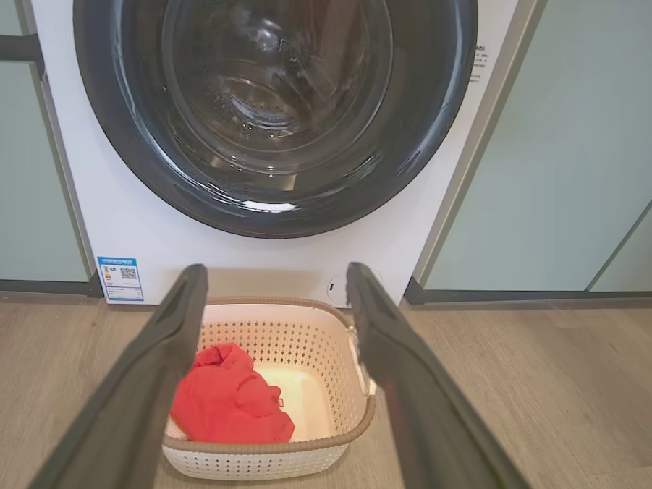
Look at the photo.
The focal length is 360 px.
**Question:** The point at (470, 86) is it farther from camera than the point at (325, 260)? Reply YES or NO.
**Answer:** NO

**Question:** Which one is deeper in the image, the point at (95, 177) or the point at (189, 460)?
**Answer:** The point at (95, 177)

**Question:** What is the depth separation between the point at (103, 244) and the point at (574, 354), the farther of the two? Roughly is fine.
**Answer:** 244 mm

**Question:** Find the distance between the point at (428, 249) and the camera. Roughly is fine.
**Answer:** 730 mm

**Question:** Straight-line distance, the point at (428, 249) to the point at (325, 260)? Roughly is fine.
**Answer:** 210 mm

